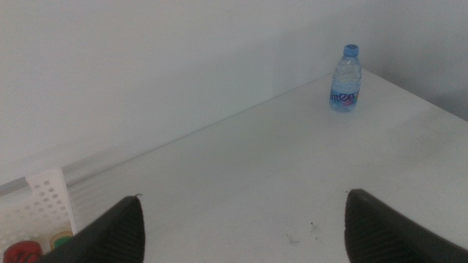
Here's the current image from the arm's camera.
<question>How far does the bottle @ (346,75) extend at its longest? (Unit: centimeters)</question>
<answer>15.4</answer>
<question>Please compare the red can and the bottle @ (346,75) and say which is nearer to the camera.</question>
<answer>red can</answer>
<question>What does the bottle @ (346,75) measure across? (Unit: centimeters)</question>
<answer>6.2</answer>
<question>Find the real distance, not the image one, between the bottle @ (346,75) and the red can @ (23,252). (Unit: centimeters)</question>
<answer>70.6</answer>
